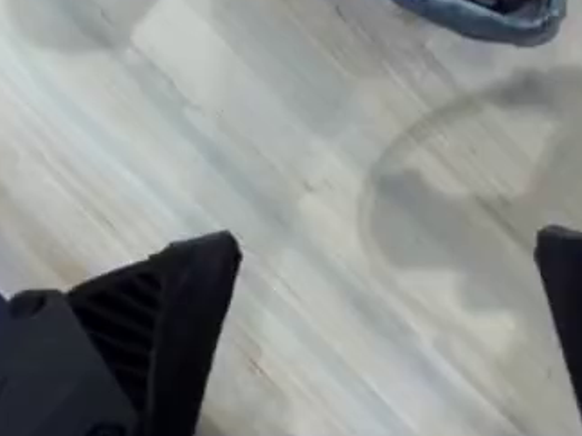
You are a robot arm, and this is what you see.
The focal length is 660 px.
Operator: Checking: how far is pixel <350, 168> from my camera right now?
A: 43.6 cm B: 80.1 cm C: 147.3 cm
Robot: A
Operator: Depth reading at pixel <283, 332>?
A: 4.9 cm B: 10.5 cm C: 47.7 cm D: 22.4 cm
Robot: C
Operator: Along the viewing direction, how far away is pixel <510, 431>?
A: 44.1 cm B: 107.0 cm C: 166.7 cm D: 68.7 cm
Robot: A
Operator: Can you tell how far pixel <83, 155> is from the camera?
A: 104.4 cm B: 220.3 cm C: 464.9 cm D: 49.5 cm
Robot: D
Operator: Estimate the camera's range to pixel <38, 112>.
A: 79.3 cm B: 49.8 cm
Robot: B
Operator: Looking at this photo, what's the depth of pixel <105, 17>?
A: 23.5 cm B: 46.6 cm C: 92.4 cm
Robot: B
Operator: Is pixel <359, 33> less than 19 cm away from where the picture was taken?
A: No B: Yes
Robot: A
